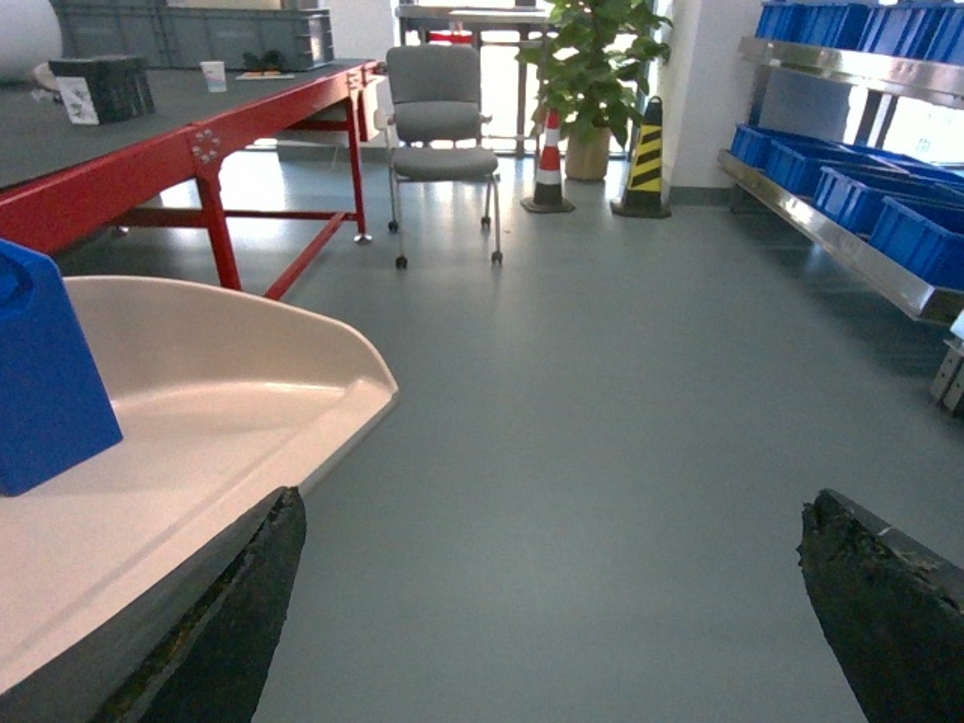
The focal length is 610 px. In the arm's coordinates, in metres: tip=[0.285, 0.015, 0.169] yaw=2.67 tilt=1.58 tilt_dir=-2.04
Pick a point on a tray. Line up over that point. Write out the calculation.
Tray: pixel (228, 392)
Where the gripper would land: below the image
Offset right in the image ≈ -0.138 m
Offset up in the image ≈ 0.168 m
Image right, in the arm's axes = (cos(yaw), sin(yaw)) = (cos(2.67), sin(2.67)) = (-0.891, 0.454)
Image up, in the arm's axes = (-sin(yaw), cos(yaw)) = (-0.454, -0.891)
Move = offset right · image right + offset up · image up = -0.138 · (-0.891, 0.454) + 0.168 · (-0.454, -0.891) = (0.047, -0.212) m
Goal = tip + move = (0.285, 0.015) + (0.047, -0.212) = (0.332, -0.197) m
Length of the move = √(0.047² + (-0.212)²) = 0.217 m
Lined up already (within 0.02 m)? 0.217 ≥ 0.02, so no
